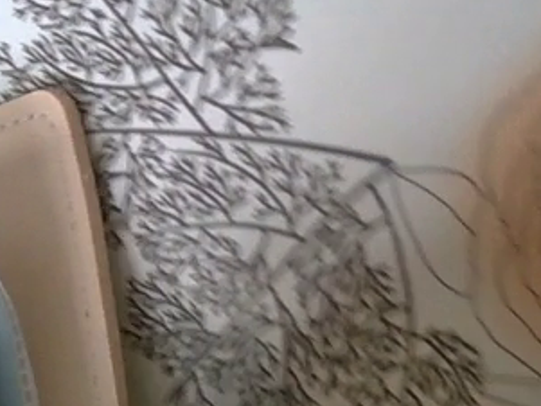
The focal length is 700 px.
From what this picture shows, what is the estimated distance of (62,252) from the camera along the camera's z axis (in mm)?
100

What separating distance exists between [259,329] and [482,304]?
1.12 inches

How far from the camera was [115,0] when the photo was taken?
93 millimetres

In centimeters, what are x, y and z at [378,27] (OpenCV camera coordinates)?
(1.2, -2.0, 7.9)

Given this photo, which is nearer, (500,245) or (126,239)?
(500,245)

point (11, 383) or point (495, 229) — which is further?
point (11, 383)

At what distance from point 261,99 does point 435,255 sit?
1.10 inches

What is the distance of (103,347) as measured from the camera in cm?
10.0

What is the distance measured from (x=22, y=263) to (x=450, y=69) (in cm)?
6.7

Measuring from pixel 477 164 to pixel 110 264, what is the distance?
0.053 m

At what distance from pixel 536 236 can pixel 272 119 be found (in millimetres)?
33

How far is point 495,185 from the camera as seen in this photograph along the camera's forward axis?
0.077 m

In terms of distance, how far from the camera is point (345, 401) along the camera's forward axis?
8.8 cm

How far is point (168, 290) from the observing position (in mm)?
97

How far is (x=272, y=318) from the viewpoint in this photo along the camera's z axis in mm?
91

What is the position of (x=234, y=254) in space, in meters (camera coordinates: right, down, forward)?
(-0.005, 0.007, 0.092)

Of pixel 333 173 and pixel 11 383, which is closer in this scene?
pixel 333 173

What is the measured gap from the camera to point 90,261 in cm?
9.9

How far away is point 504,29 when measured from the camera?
0.074 m

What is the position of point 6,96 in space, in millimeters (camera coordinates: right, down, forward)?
(-40, -16, 104)

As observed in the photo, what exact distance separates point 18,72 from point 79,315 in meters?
0.037
